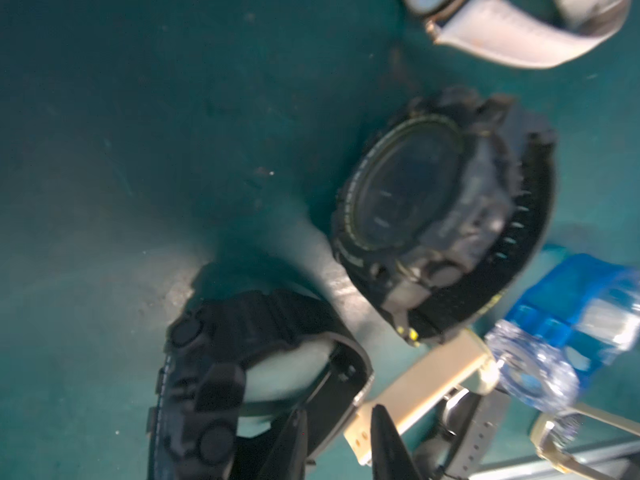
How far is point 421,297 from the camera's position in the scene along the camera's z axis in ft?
0.218

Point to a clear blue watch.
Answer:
(561,333)

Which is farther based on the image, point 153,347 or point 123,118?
point 153,347

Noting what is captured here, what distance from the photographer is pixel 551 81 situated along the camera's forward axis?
10.0cm

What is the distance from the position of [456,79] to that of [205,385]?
4.72 inches

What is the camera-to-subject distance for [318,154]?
0.309ft

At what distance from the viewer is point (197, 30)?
8.0 cm

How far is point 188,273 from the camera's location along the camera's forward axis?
0.327 feet

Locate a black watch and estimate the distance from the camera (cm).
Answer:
[225,374], 7.1 cm

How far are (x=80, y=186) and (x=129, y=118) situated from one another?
25mm

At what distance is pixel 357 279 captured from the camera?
0.077m

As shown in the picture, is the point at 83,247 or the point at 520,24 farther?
the point at 83,247

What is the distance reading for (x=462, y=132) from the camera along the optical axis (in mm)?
60

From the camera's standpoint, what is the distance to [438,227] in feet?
0.183

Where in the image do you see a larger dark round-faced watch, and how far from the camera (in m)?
(416, 195), 0.067 m

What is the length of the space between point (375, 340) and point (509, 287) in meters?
0.060

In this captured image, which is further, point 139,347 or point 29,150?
point 139,347

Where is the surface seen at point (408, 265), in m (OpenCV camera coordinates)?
(0.021, 0.006, 0.061)

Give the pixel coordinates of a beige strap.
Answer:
(428, 374)

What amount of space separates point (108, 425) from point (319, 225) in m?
0.116

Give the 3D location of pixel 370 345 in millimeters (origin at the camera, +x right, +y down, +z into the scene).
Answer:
(24, 47, 123)
